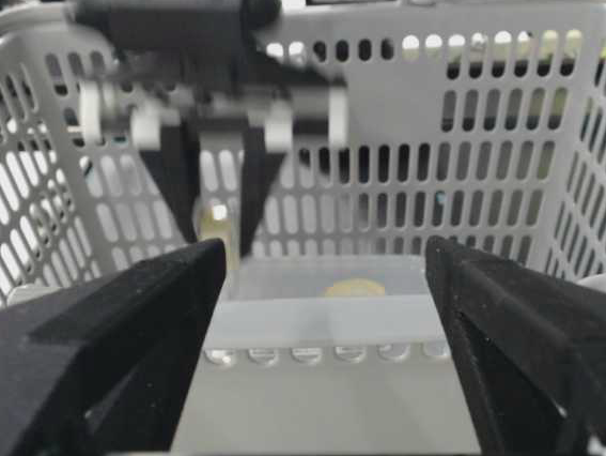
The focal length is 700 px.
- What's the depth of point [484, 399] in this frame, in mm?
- Roughly 121mm from the viewpoint.
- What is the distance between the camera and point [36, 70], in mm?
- I'd estimate 410mm.
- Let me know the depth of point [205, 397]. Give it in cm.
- Looks like 22.1cm.
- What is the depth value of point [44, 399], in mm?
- Roughly 79mm.
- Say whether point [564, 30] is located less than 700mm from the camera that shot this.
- Yep.
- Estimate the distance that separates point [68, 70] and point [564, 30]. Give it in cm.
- 28.9cm or so.
